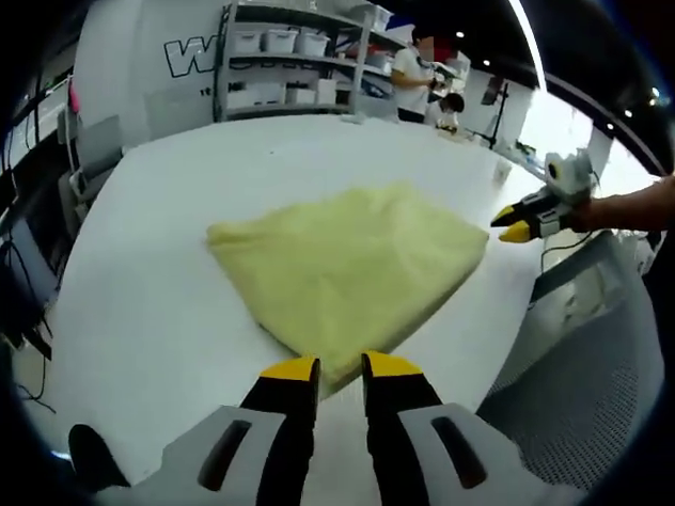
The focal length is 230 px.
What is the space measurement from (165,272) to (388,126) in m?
1.211

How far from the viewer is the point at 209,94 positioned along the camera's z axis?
1.702 m

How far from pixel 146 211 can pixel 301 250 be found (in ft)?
0.957

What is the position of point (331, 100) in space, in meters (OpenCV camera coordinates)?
(-0.073, -1.733, 2.172)

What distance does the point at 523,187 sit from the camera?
74.6 cm

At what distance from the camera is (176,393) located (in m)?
0.118

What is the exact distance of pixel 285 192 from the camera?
13.87 inches

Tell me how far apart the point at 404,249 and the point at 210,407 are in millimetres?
261

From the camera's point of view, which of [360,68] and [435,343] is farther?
[360,68]

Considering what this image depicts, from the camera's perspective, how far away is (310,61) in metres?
2.064

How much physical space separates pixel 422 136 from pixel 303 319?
1185mm

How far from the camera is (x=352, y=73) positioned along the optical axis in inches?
97.14

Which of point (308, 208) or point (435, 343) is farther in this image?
point (308, 208)

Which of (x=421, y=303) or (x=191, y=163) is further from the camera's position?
(x=191, y=163)

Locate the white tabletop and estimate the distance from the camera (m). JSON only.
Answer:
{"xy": [155, 241], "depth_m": 0.232}

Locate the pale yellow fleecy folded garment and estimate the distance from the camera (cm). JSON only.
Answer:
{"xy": [352, 268], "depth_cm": 23.8}

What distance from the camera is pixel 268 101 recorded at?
1877 millimetres

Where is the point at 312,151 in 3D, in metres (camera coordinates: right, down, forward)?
(-0.065, -0.260, 0.537)

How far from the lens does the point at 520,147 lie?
252.7cm
